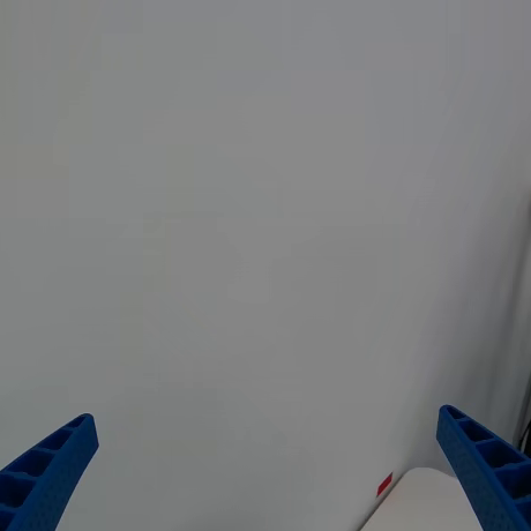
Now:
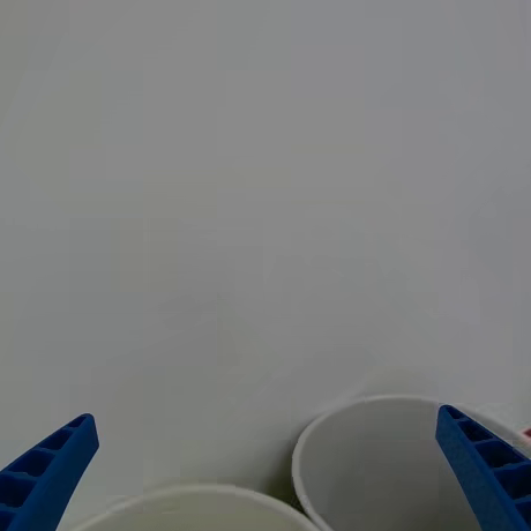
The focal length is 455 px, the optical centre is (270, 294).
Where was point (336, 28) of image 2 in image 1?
out of view
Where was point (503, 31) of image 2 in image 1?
[308, 14]
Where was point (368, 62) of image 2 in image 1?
[42, 55]
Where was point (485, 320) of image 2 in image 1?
[327, 400]
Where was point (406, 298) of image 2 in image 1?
[202, 417]
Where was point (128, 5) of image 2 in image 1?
out of view
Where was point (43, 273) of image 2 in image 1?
out of view
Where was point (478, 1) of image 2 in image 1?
out of view
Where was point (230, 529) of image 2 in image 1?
out of view
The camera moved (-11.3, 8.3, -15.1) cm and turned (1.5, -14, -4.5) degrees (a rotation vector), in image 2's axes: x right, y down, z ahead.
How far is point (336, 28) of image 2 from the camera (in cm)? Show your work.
Same point in image 1: out of view, so can't triangulate
Depth ≈ 32.5 cm
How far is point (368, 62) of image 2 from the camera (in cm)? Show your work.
Same point in image 1: (42, 55)
Lens distortion: small
Corrected for the turn = (42, 55) rotated by (-1.5, 14, 4.5) degrees = (187, 77)
Parallax in x = 187 − 368 = -181 px
Pixels from centre = 187 − 270 = -83 px
Depth = (focal length × move right − pixels from centre × move ahead) / parallax = (455 × (-11.3) − (-83) × (-15.1)) / (-181) = (-5141.5 − 1253.3) / (-181) = -6394.8 / (-181) = 35.3 cm
